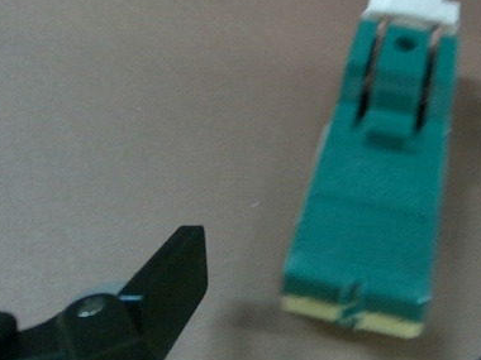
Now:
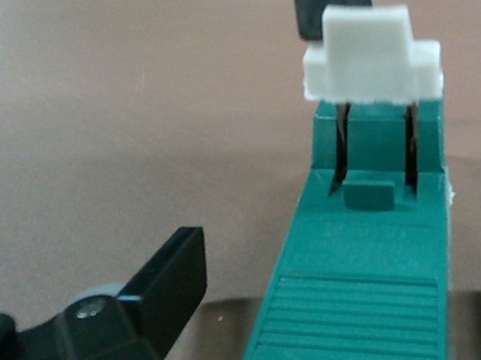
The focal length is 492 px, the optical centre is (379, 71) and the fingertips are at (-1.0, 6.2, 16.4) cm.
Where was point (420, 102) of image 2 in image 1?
[439, 54]
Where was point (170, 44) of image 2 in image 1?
out of view
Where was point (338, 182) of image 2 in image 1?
[359, 117]
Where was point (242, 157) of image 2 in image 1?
[267, 56]
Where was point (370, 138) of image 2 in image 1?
[392, 82]
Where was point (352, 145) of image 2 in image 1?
[377, 87]
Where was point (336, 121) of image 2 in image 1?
[367, 60]
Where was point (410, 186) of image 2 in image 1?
[419, 129]
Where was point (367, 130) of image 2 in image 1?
[392, 75]
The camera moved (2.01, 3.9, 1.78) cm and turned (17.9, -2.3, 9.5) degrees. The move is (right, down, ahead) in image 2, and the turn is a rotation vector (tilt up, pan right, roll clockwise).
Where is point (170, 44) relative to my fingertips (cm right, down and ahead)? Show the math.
In image 1: out of view, so can't triangulate
Depth by eye ≈ 34.2 cm
Right of the camera ≈ -14.7 cm
Down from the camera ≈ -1.8 cm
Offset = (right, down, depth) − fingertips = (-14.7, -1.8, 34.2) − (-1.0, 6.2, 16.4) = (-13.7, -8.0, 17.8) cm
Would closing now pinch that exact spot? no
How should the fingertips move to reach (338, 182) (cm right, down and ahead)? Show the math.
In image 1: (359, 117)
Lens distortion: small
Corrected for the turn = (359, 117) rotated by (-17.9, 2.3, -9.5) degrees = (400, 283)
Disparity in y = 283 − 182 = 101 px
Pixels from centre = 283 − 71 = 212 px
Depth = (focal length × move down − pixels from centre × move ahead) / disparity = (492 × 3.9 − 212 × 1.78) / 101 = (1918.8 − 377.36) / 101 = 1541.44 / 101 = 15.3 cm
Right of the camera = (x − centre x) × depth / focal length = (338 − 379) × 15.3 / 492 = -1.3 cm
Down from the camera = (y − centre y) × depth / focal length = (182 − 71) × 15.3 / 492 = 3.5 cm
Offset = (right, down, depth) − fingertips = (-1.3, 3.5, 15.3) − (-1.0, 6.2, 16.4) = (-0.3, -2.7, -1.1) cm
Would closing now pinch that exact spot? no
